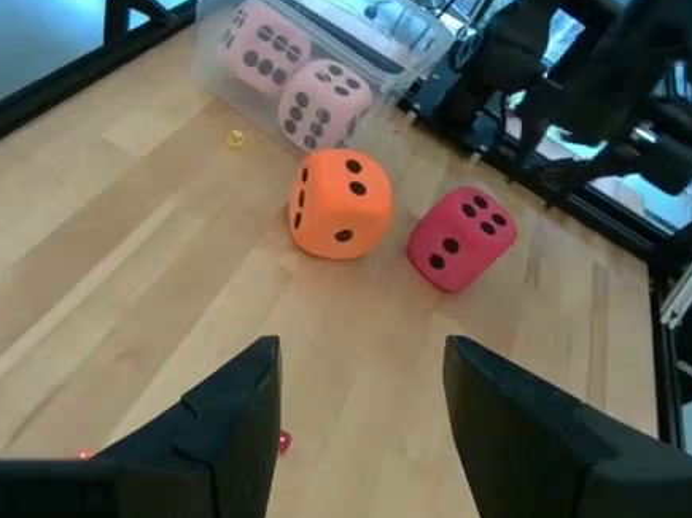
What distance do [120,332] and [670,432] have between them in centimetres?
56.7

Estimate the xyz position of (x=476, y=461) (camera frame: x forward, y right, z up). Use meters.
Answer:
(0.091, 0.023, -0.035)

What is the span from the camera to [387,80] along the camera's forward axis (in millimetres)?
498

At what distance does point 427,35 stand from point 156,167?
338mm

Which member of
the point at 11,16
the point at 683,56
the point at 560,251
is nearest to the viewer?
the point at 683,56

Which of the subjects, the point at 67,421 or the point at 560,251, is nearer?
the point at 67,421

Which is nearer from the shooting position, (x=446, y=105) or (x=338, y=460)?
(x=338, y=460)

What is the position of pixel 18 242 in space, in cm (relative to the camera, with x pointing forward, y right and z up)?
(38.0, -25.3, 1.3)

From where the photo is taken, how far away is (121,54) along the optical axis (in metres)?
0.547

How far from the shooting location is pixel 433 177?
66.7 cm

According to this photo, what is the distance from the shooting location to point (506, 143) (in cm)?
74.0

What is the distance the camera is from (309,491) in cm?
36.8

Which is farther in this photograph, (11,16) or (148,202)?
(11,16)

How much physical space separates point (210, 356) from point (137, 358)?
55 millimetres

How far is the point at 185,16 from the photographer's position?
0.629 m

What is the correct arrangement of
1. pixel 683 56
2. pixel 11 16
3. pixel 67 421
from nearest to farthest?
pixel 67 421, pixel 683 56, pixel 11 16

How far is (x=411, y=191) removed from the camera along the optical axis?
630mm

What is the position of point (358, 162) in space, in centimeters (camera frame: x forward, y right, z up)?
(48.7, 1.1, 9.0)

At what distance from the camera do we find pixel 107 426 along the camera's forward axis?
1.093 feet

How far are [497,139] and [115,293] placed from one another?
55.6 cm

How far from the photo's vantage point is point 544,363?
1.819 feet

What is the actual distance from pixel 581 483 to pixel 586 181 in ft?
2.589

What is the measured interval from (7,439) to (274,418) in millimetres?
301
